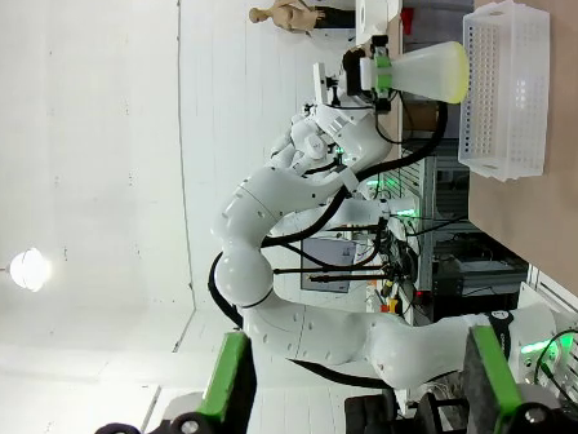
Any idea how far the point at <159, 376> is from the flask seen at <432, 71>?
367 cm

What's the depth of the flask seen at <432, 71> in this frame?
70 cm

Range to the point at <32, 26>?
392 cm

